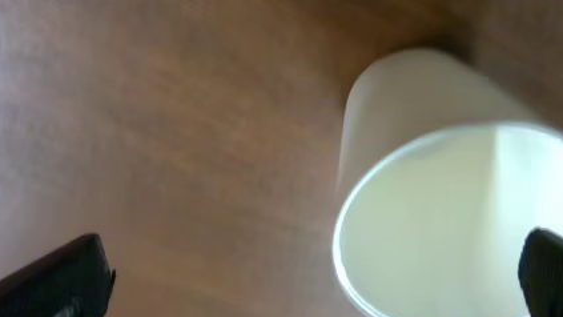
If the end effector should aim straight at the white cup at (438, 268), what in-plane move is needed (millimeters)? Answer in JSON. Count right and up as positive.
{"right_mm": 43, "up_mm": -48}

Would the white cup at (438, 268) remain out ahead of the end effector after it moves 20 mm forward? Answer in JSON.
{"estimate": true}

